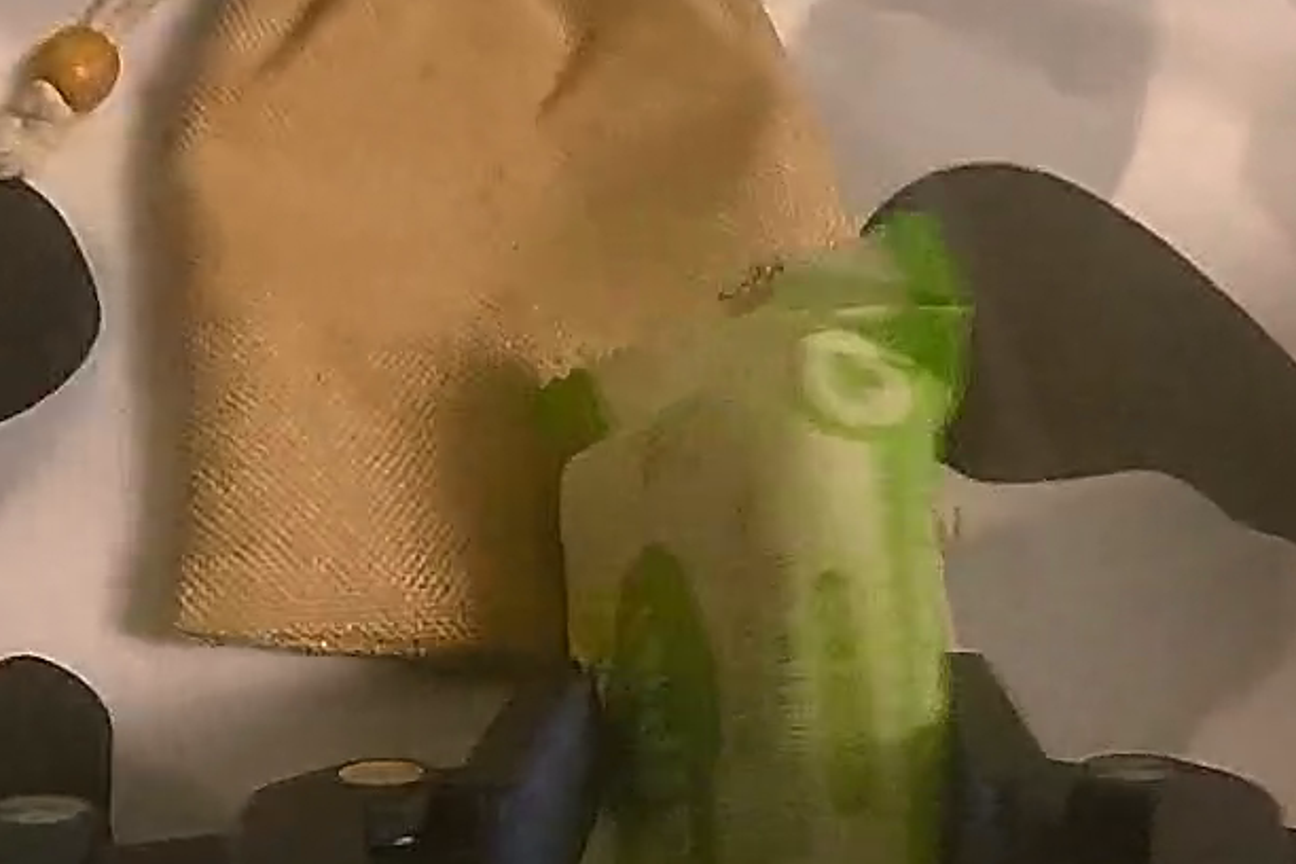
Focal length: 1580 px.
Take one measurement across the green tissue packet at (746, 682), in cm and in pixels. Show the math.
Real size ≈ 3.1 cm
Edges: (600, 691), (945, 671)
Size in the image = √((945 − 600)² + (691 − 671)²) = 346 px
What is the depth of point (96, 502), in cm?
17.7
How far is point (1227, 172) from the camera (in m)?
0.238
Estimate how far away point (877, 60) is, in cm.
23.9
